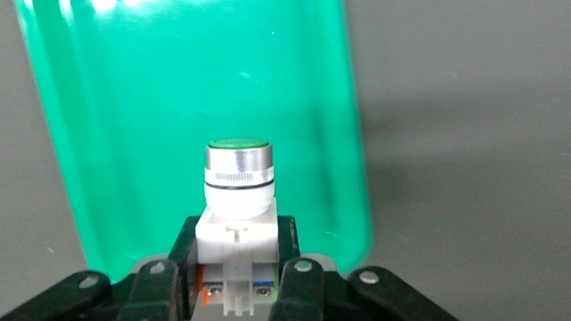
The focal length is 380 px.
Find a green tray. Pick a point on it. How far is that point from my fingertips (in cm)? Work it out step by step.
Where the fingertips would meet: pixel (241, 255), depth ≈ 16.4 cm
Green tray: pixel (184, 27), depth ≈ 34.3 cm
Forward = object depth - fingertip depth = 34.3 - 16.4 = 17.9 cm
Right of the fingertips ≈ -6.2 cm
Down from the fingertips ≈ -13.6 cm
Straight-line distance = sqrt(forward^2 + right^2 + down^2) = sqrt(17.9^2 + (-6.2)^2 + (-13.6)^2) = 23.3 cm
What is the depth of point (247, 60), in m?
0.346
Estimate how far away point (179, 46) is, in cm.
34.7
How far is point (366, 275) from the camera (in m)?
0.110
